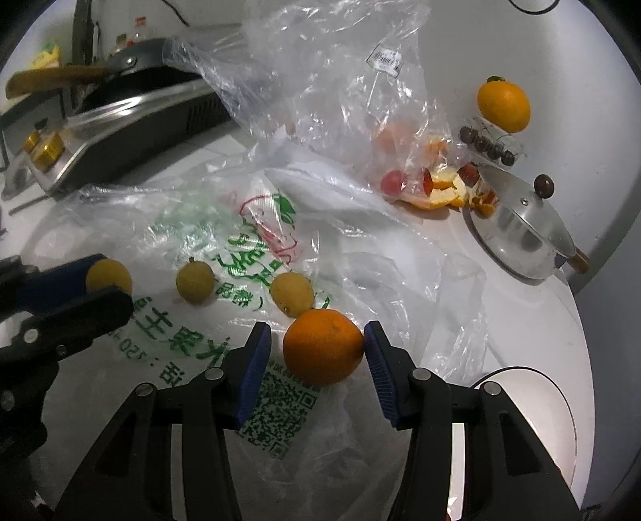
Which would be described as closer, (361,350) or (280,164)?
(361,350)

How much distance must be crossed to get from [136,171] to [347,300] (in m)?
0.28

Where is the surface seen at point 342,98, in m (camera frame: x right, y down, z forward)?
(0.023, -0.146, 0.185)

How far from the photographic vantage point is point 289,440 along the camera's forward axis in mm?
100

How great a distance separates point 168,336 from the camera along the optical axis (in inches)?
4.85

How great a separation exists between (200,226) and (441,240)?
0.725ft

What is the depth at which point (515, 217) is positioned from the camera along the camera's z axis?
0.597 feet

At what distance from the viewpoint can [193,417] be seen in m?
0.05

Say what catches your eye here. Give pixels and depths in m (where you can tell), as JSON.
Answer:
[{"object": "crumpled clear bag", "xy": [321, 80]}, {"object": "pan", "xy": [144, 77]}, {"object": "white plate", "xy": [521, 371]}, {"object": "lidded steel pot", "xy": [521, 237], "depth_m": 0.183}, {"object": "orange", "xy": [323, 347], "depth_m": 0.105}]

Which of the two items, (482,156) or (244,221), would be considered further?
(482,156)

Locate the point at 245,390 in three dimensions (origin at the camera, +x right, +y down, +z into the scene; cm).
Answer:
(-2.4, 4.3, 7.2)

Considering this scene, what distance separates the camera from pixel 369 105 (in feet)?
0.62

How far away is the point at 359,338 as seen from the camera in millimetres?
115

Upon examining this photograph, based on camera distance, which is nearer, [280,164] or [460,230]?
[280,164]

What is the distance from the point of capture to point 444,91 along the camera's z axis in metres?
0.34

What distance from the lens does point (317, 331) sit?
0.11m

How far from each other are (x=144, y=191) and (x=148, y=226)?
30 millimetres

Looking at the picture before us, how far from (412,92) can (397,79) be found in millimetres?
19
